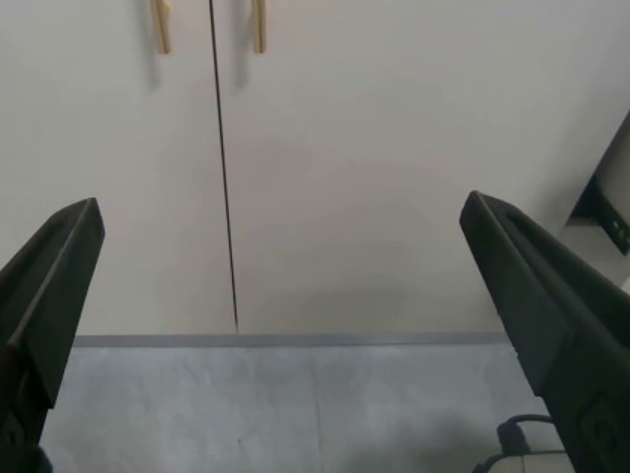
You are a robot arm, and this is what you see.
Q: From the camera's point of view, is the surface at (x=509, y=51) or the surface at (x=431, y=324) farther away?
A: surface at (x=431, y=324)
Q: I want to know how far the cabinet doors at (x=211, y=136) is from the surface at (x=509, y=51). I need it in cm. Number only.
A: 27.9
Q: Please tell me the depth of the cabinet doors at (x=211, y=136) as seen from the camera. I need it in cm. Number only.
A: 47.1
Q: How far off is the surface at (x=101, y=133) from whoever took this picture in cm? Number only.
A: 45.1
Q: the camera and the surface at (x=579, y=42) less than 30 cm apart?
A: nope
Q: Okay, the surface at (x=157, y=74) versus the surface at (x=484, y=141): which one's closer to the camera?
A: surface at (x=157, y=74)
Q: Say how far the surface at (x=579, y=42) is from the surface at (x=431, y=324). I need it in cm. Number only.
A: 40.1
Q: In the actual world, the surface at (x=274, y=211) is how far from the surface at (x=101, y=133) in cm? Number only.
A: 20.1
